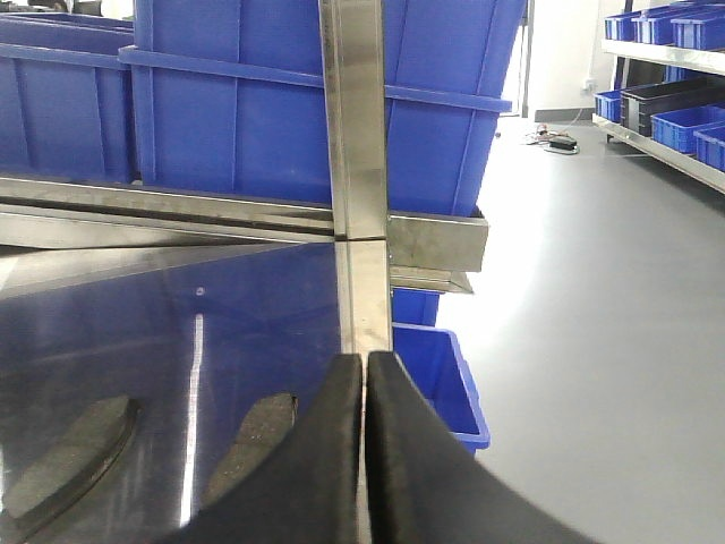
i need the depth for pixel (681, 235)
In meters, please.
2.839
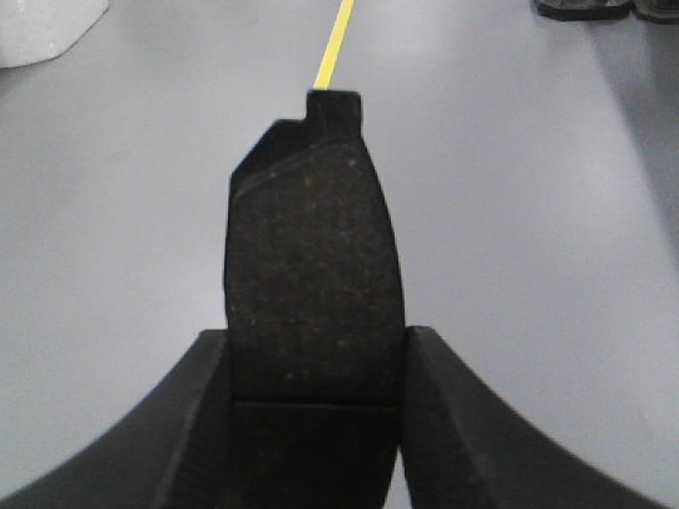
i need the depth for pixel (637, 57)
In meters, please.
2.298
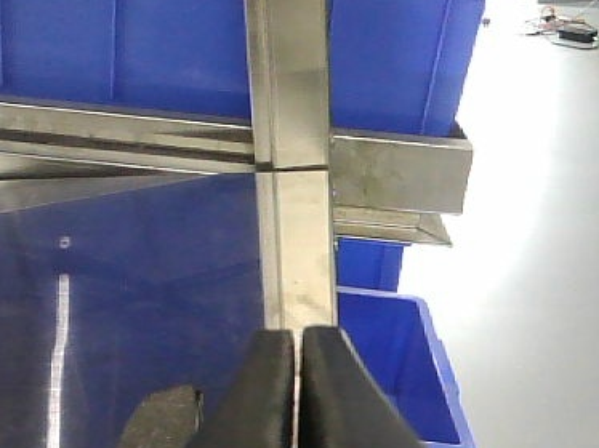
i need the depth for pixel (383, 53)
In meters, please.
0.705
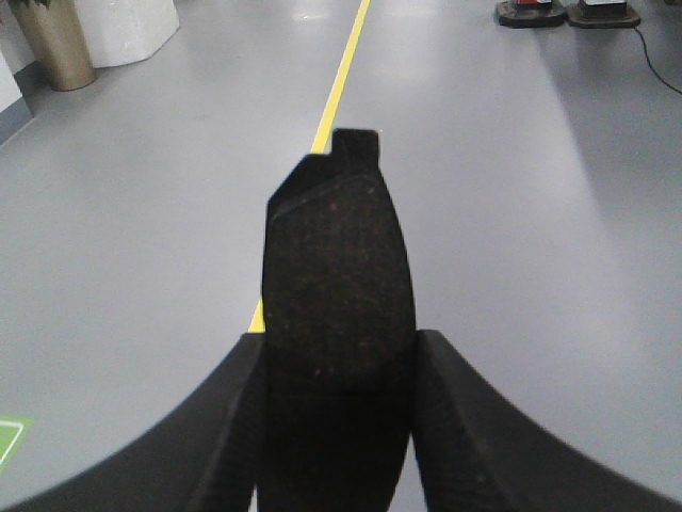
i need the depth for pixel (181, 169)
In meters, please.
2.122
